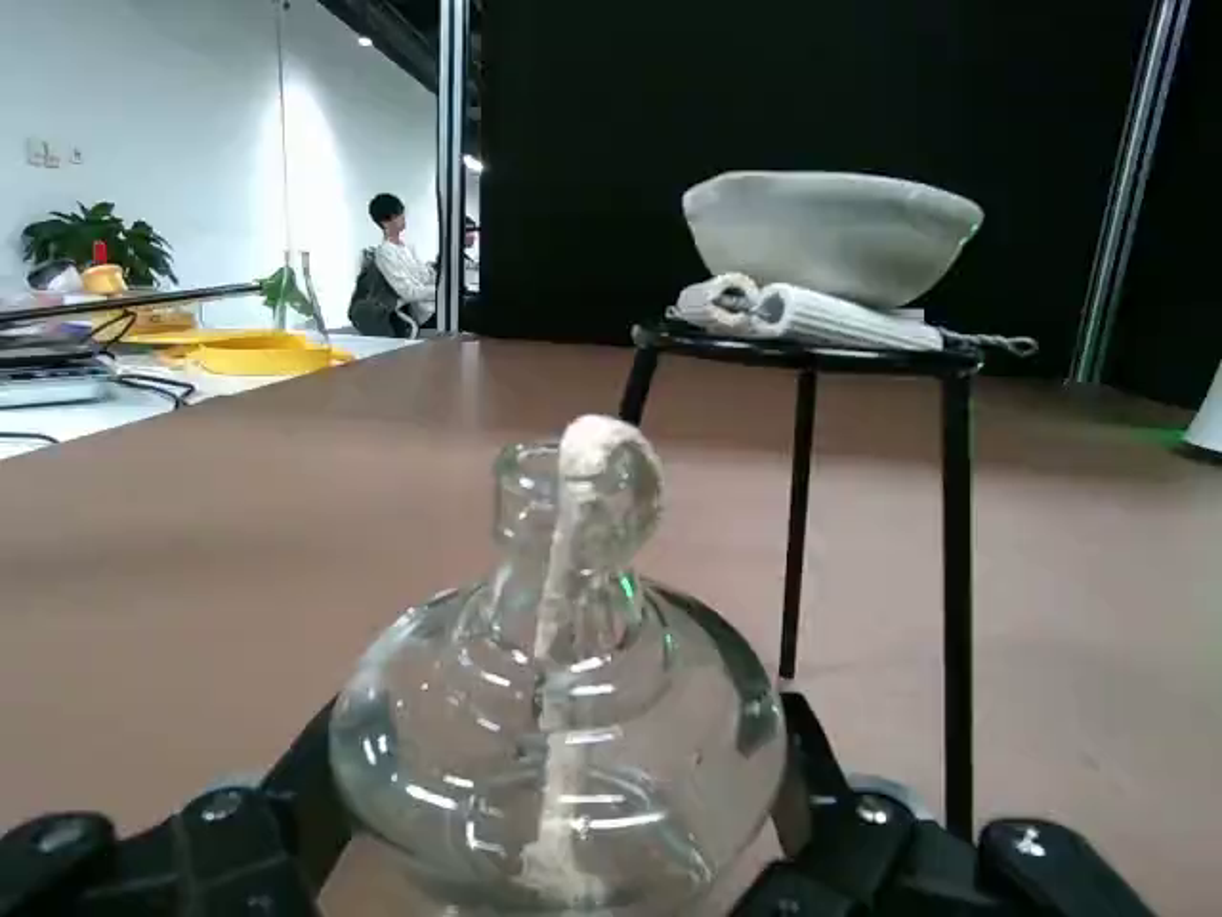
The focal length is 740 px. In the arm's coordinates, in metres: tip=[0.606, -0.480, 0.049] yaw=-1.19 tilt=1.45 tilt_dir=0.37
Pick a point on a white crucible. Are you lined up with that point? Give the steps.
White crucible: at (833, 228)
Spot straight below the gripper: (568, 899)
Gap right in the image ≈ 0.046 m
Gap up in the image ≈ 0.012 m
Image right, in the arm's axes = (cos(yaw), sin(yaw)) = (cos(-1.19), sin(-1.19)) = (0.372, -0.928)
Image up, in the arm's axes = (-sin(yaw), cos(yaw)) = (0.928, 0.372)
Move = gap right * image right + gap up * image up = 0.046 * (0.372, -0.928) + 0.012 * (0.928, 0.372) = (0.028, -0.038) m
Target = tip + move = (0.606, -0.480) + (0.028, -0.038) = (0.634, -0.518) m
Distance to move = sqrt(0.028^2 + (-0.038)^2) = 0.047 m
Lined up (within 0.02 m)? 0.047 >= 0.02, so no
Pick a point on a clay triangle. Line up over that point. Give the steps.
Clay triangle: at (802, 318)
Spot straight below the gripper: (568, 899)
Gap right in the image ≈ 0.040 m
Gap up in the image ≈ 0.006 m
Image right, in the arm's axes = (cos(yaw), sin(yaw)) = (cos(-1.19), sin(-1.19)) = (0.372, -0.928)
Image up, in the arm's axes = (-sin(yaw), cos(yaw)) = (0.928, 0.372)
Move = gap right * image right + gap up * image up = 0.040 * (0.372, -0.928) + 0.006 * (0.928, 0.372) = (0.020, -0.035) m
Target = tip + move = (0.606, -0.480) + (0.020, -0.035) = (0.626, -0.515) m
Distance to move = sqrt(0.020^2 + (-0.035)^2) = 0.040 m
Lined up already (within 0.02 m)? 0.040 >= 0.02, so no
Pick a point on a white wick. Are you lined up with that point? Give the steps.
White wick: at (604, 447)
Spot straight below the gripper: (568, 899)
Gap right in the image ≈ 0.004 m
Gap up in the image ≈ -0.027 m, after correcting for the viewing angle (in raw pixels, the point is above the landing spot)
Image right, in the arm's axes = (cos(yaw), sin(yaw)) = (cos(-1.19), sin(-1.19)) = (0.372, -0.928)
Image up, in the arm's axes = (-sin(yaw), cos(yaw)) = (0.928, 0.372)
Move = gap right * image right + gap up * image up = 0.004 * (0.372, -0.928) + (-0.027) * (0.928, 0.372) = (-0.024, -0.014) m
Target = tip + move = (0.606, -0.480) + (-0.024, -0.014) = (0.582, -0.494) m
Distance to move = sqrt((-0.024)^2 + (-0.014)^2) = 0.028 m
Lined up (within 0.02 m)? 0.028 >= 0.02, so no
